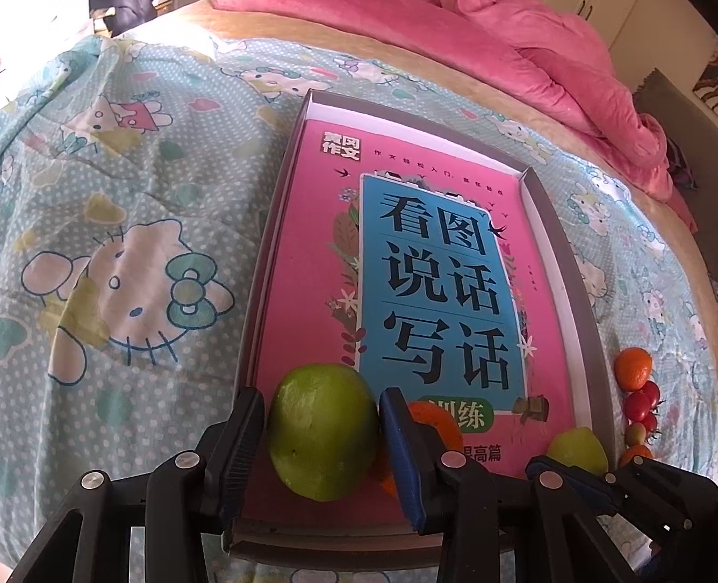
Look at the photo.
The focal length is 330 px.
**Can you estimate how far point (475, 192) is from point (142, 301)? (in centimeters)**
About 26.4 centimeters

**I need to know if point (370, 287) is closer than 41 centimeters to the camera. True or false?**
True

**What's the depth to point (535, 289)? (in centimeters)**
About 23.4 centimeters

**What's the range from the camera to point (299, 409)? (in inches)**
About 4.3 inches

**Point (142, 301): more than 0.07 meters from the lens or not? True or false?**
True

